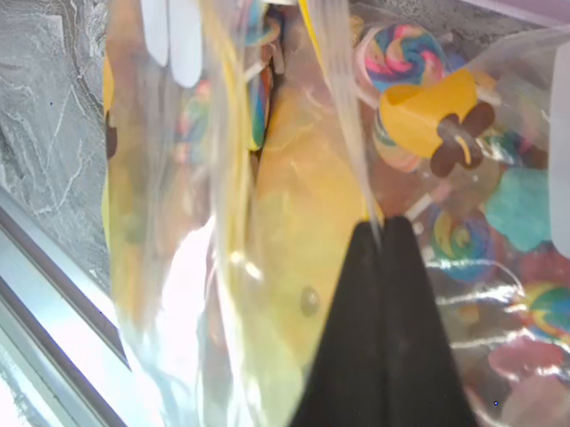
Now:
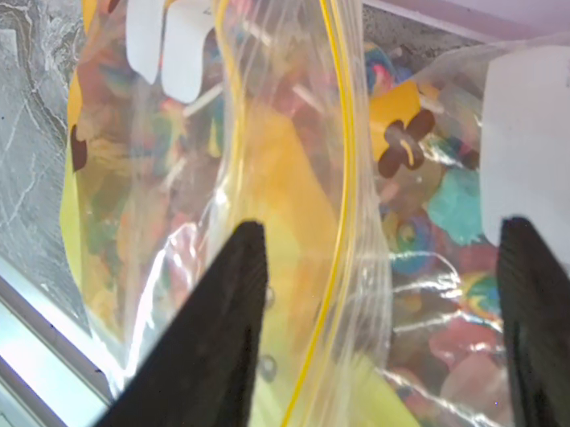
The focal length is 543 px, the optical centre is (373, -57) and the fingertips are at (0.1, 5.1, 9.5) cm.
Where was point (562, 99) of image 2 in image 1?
out of view
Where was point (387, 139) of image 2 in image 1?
[440, 134]
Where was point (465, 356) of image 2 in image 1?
[531, 378]
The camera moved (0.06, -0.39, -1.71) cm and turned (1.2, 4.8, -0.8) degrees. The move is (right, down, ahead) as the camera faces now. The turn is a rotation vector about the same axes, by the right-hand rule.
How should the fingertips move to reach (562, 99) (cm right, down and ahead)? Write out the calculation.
In image 1: out of view, so can't triangulate
Depth by eye ≈ 14.8 cm
Right of the camera ≈ 5.2 cm
Down from the camera ≈ 4.0 cm
Offset = (right, down, depth) - fingertips = (5.2, 4.0, 14.8) - (0.1, 5.1, 9.5) = (5.1, -1.1, 5.3) cm
If I closed now, would that point be between the fingertips? no
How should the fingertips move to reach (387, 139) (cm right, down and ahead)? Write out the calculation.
In image 1: (440, 134)
Lens distortion: small
Without the rotation = (440, 134) rotated by (-1.2, -4.8, 0.8) degrees = (392, 146)
Parallax in y = 146 - 139 = 7 px, too small to triangulate
Depth by eye ≈ 16.0 cm
Right of the camera ≈ 0.4 cm
Down from the camera ≈ 5.4 cm
Offset = (right, down, depth) - fingertips = (0.4, 5.4, 16.0) - (0.1, 5.1, 9.5) = (0.3, 0.3, 6.5) cm
If I closed now, would that point be between the fingertips? no
